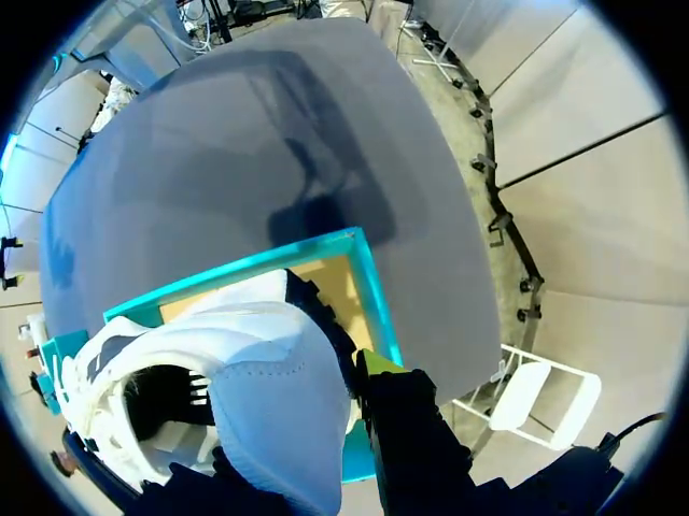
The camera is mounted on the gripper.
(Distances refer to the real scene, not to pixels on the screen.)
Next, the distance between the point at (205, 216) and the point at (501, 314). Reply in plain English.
Just about 154.8 centimeters.

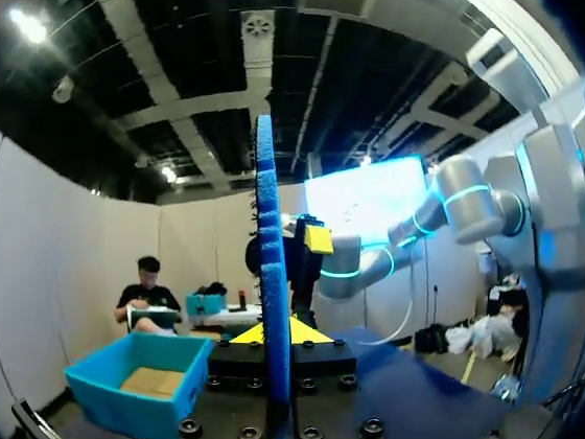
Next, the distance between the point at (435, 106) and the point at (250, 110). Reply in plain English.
Just about 458.9 centimeters.

